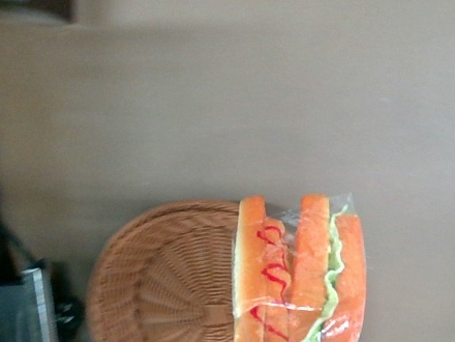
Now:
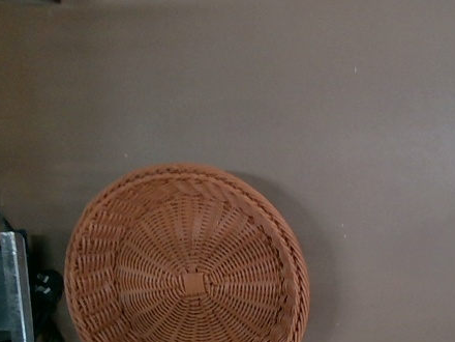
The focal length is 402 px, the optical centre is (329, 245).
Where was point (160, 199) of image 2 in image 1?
[183, 231]
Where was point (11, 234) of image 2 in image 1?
[35, 272]
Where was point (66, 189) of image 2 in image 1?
[85, 217]
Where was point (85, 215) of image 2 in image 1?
[108, 250]
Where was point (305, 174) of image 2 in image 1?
hidden
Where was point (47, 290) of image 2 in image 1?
[68, 319]
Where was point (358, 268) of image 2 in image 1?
[382, 300]
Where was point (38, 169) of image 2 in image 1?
[56, 197]
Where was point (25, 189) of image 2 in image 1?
[42, 216]
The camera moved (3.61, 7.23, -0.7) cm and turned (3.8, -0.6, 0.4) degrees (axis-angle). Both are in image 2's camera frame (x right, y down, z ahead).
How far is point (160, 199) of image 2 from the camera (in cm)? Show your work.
Same point in image 1: (183, 231)
Lens distortion: small
Without the rotation = (183, 231) rotated by (-3.8, 0.6, -0.4) degrees = (188, 259)
Shift in y = 259 − 199 = 60 px
Pixels from centre = 259 − 245 = 14 px
Depth = (focal length × move down − pixels from centre × move ahead) / shift = (402 × 7.23 − 14 × (-0.7)) / 60 = (2906.46 − (-9.8)) / 60 = 2916.26 / 60 = 48.6 cm
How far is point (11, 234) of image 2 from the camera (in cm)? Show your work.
Same point in image 1: (35, 272)
Lens distortion: small
Without the rotation = (35, 272) rotated by (-3.8, 0.6, -0.4) degrees = (40, 301)
Shift in y = 301 − 234 = 67 px
Pixels from centre = 301 − 245 = 56 px
Depth = (focal length × move down − pixels from centre × move ahead) / shift = (402 × 7.23 − 56 × (-0.7)) / 67 = (2906.46 − (-39.2)) / 67 = 2945.66 / 67 = 44.0 cm
